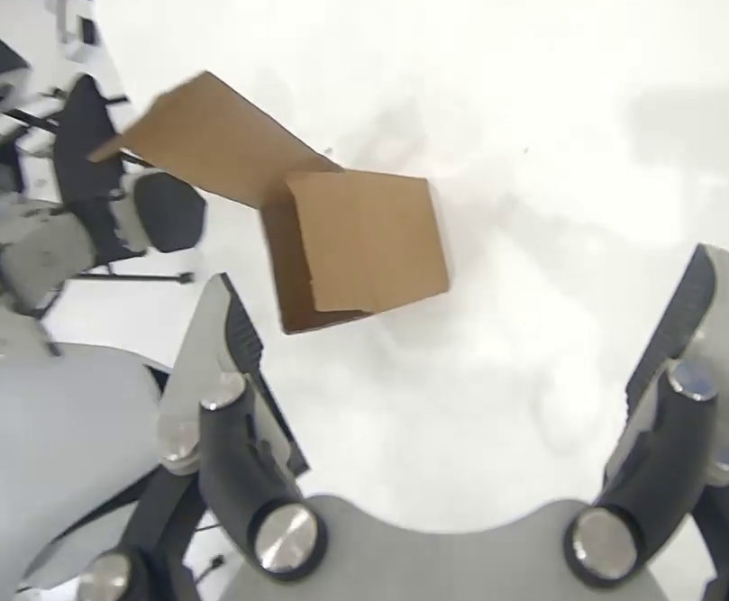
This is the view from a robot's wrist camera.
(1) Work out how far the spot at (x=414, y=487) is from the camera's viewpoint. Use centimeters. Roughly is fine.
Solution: It's about 34 centimeters away.
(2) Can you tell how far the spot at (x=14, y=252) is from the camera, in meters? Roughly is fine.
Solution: That's 0.25 meters.
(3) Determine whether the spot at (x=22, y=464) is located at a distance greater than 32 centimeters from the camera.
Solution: yep
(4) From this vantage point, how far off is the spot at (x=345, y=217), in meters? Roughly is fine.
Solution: It's roughly 0.23 meters from the lens.
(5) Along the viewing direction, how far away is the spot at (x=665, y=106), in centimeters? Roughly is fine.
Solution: It's roughly 18 centimeters from the lens.
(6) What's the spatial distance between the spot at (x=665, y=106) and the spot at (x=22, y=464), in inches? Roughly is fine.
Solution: About 22 inches apart.
